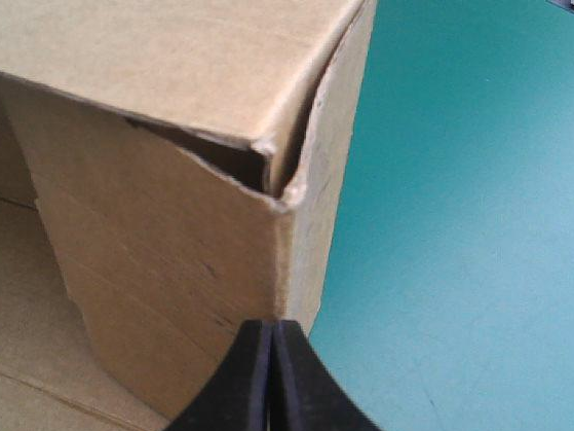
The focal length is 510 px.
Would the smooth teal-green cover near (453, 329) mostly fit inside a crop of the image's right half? Yes
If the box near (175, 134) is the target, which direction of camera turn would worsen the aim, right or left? Right
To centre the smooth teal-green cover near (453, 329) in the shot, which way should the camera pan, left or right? Right
